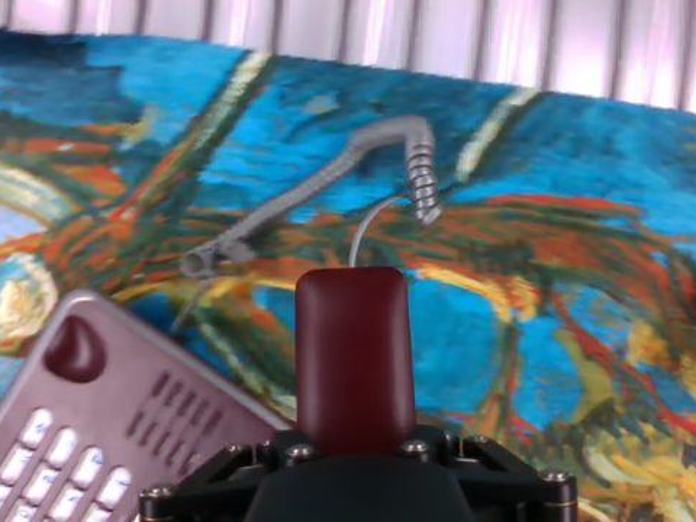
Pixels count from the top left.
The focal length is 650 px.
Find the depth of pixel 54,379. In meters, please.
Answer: 0.360
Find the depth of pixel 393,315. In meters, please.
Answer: 0.169
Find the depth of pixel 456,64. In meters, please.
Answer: 0.383
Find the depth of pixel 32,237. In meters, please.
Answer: 0.391
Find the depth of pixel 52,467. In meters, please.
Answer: 0.355
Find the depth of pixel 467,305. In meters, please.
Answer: 0.383
